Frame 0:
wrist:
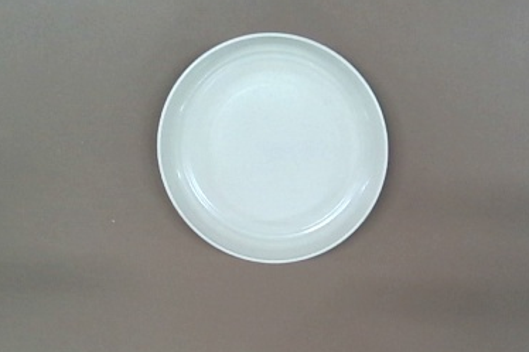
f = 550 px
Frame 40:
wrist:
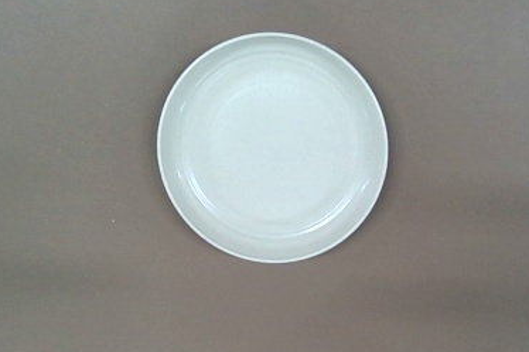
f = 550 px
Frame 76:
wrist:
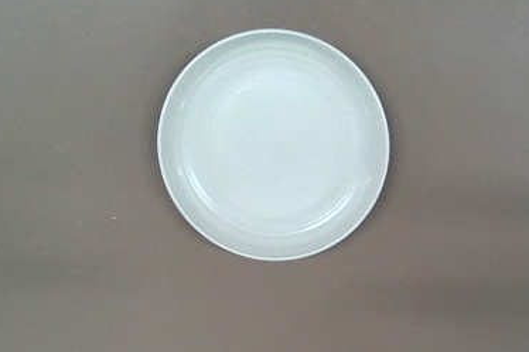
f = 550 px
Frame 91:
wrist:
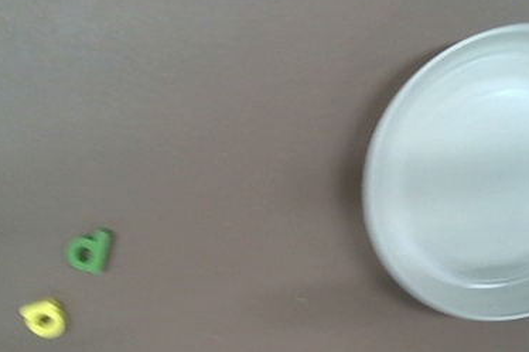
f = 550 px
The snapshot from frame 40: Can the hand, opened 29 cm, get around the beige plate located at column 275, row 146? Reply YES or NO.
YES

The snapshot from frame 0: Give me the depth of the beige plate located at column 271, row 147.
It's roughly 48.6 cm from the lens.

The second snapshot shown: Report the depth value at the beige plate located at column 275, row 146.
Estimated at 48.5 cm.

